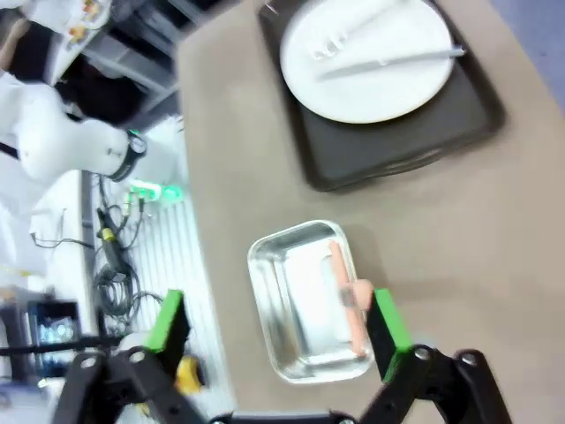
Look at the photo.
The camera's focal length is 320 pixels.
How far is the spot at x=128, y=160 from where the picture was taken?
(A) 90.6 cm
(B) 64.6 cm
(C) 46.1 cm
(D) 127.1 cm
B
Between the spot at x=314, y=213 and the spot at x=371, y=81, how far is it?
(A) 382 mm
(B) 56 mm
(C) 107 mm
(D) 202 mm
D
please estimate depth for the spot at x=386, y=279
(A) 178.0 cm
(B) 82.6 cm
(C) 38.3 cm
C
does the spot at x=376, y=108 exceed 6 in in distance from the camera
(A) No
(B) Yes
B
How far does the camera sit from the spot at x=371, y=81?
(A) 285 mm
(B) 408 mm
B
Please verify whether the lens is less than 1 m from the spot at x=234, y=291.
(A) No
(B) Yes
B
